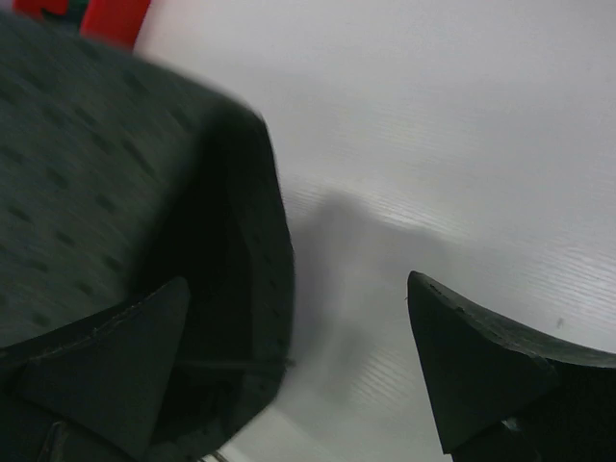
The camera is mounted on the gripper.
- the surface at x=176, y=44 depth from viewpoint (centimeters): 52.9
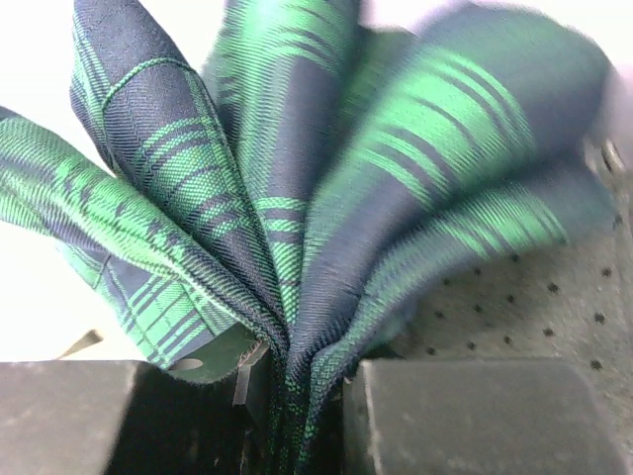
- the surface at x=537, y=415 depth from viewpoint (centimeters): 3.1
